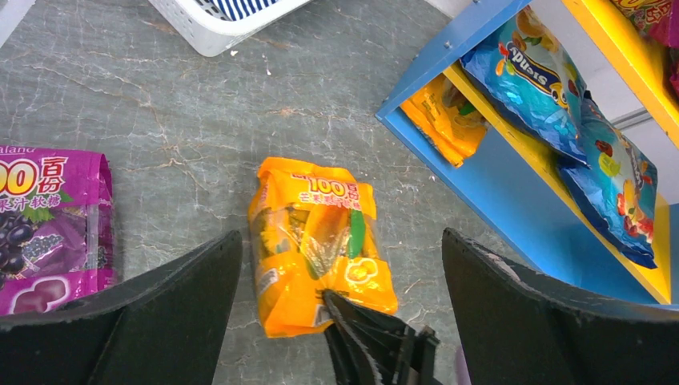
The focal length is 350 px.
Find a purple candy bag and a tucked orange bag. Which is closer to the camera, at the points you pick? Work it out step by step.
Purple candy bag: pixel (55, 180), depth ≈ 26.1 cm
Tucked orange bag: pixel (312, 212), depth ≈ 33.4 cm
Depths: 26.1 < 33.4
Closer: purple candy bag
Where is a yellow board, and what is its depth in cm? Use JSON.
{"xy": [533, 151], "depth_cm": 43.7}
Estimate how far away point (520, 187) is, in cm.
62.6
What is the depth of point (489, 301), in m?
0.099
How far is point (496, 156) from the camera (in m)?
0.615
